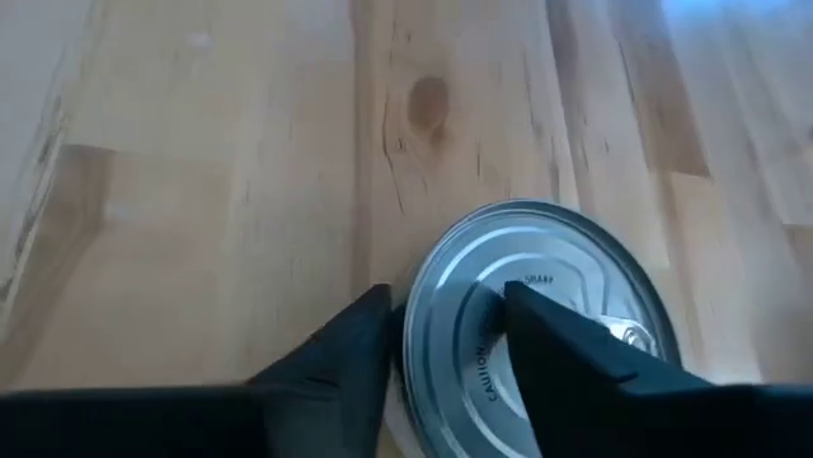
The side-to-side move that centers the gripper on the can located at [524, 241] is 0.02 meters to the right.
